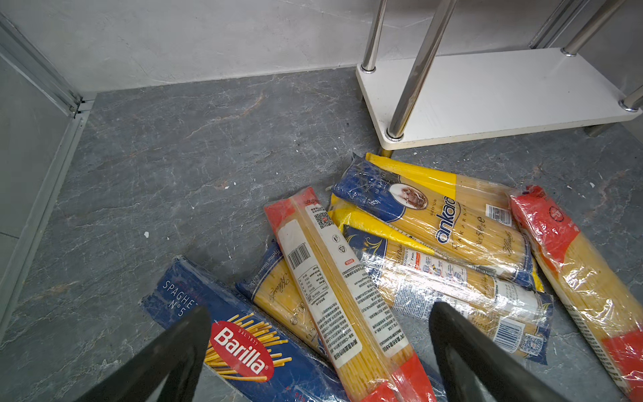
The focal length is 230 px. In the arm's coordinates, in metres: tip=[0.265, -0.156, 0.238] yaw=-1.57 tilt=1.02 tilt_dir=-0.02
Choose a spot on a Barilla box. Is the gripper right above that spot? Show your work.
Barilla box: at (255, 355)
Spot straight below the gripper: (314, 333)
Offset right in the picture ≈ -0.062 m
Offset up in the picture ≈ -0.019 m
Picture right, in the arm's axes = (cos(yaw), sin(yaw)) = (cos(-1.57), sin(-1.57)) = (0.001, -1.000)
Picture up, in the arm's axes = (-sin(yaw), cos(yaw)) = (1.000, 0.001)
Move = offset right × picture right + offset up × picture up = -0.062 × (0.001, -1.000) + (-0.019) × (1.000, 0.001) = (-0.019, 0.062) m
New position = tip + move = (0.265, -0.156) + (-0.019, 0.062) = (0.246, -0.094) m
Distance to move = √((-0.019)² + 0.062²) = 0.065 m
Lined up (within 0.02 m)? 0.065 ≥ 0.02, so no
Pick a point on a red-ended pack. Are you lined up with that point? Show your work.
Red-ended pack: at (369, 349)
Spot straight below the gripper: (314, 333)
Offset right in the picture ≈ 0.054 m
Offset up in the picture ≈ -0.014 m
Picture right, in the arm's axes = (cos(yaw), sin(yaw)) = (cos(-1.57), sin(-1.57)) = (0.001, -1.000)
Picture up, in the arm's axes = (-sin(yaw), cos(yaw)) = (1.000, 0.001)
Move = offset right × picture right + offset up × picture up = 0.054 × (0.001, -1.000) + (-0.014) × (1.000, 0.001) = (-0.014, -0.054) m
New position = tip + move = (0.265, -0.156) + (-0.014, -0.054) = (0.251, -0.210) m
Distance to move = √((-0.014)² + (-0.054)²) = 0.056 m
Lined up (within 0.02 m)? 0.056 ≥ 0.02, so no
